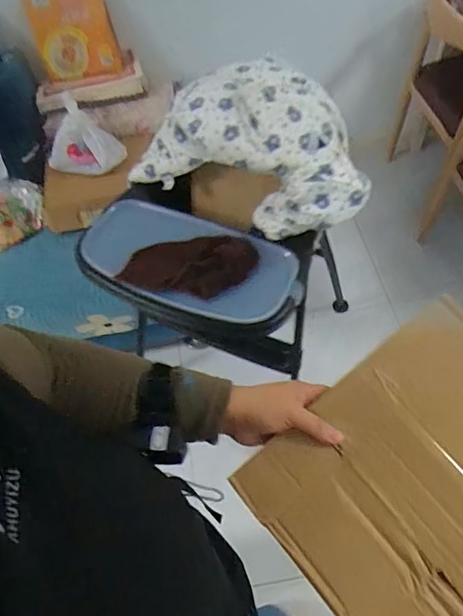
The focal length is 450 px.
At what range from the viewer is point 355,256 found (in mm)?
1833

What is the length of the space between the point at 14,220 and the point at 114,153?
352 millimetres

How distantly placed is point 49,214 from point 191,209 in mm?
551

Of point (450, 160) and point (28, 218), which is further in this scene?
point (450, 160)

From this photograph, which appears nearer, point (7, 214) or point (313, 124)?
point (313, 124)

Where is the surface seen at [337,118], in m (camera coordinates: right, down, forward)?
(0.205, -0.368, 0.870)

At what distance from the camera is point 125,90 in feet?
4.383

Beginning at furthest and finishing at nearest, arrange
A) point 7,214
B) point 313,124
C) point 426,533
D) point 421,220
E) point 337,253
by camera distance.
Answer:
point 337,253, point 421,220, point 7,214, point 313,124, point 426,533

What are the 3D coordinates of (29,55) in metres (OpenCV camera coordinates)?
(-0.617, -0.770, 1.360)

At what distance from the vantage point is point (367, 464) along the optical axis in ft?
1.442

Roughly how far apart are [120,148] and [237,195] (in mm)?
583

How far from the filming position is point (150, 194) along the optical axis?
36.66 inches

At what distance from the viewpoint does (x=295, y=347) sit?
1.082 metres

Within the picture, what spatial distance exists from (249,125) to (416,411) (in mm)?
546

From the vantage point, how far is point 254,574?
119.9 centimetres

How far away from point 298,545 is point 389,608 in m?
0.095

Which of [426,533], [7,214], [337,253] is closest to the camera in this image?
[426,533]

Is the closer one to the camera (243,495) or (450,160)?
(243,495)

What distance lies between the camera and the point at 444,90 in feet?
5.540

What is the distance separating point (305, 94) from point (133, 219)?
40.5 centimetres

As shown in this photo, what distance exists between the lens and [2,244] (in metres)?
1.293

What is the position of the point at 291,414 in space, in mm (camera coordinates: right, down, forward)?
(61, 107, 451)

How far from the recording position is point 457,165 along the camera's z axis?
139.4 centimetres
